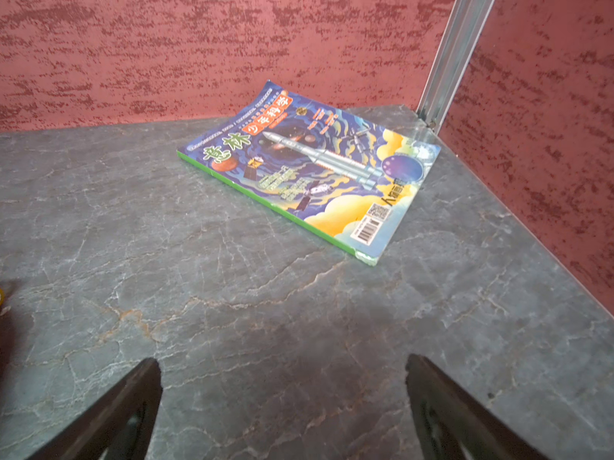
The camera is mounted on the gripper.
the point at (482, 62) distance from viewpoint = 38cm
closest between the point at (584, 73) and the point at (548, 308) = the point at (548, 308)
larger camera distance the point at (147, 184) or the point at (19, 385) = the point at (147, 184)
the point at (272, 350)/the point at (573, 172) closer to camera = the point at (272, 350)
direct distance the point at (19, 385)–the point at (272, 350) = 16cm
